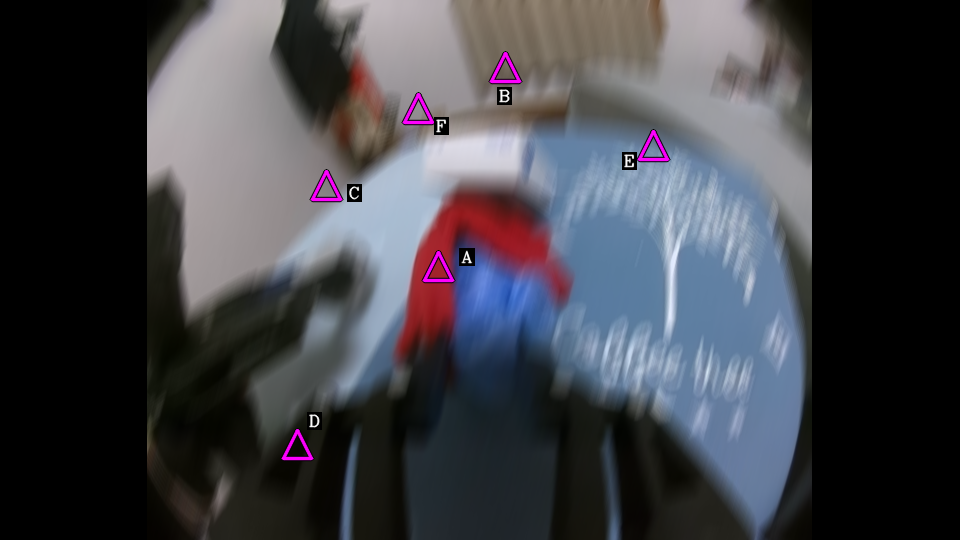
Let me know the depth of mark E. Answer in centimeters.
23.6cm, roughly.
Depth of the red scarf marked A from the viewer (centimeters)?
Its depth is about 12.1cm.
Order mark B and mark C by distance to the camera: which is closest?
Mark C is in front.
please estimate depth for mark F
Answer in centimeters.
I'd say 167.5cm.
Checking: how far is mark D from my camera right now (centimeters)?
Close to 4.5cm.
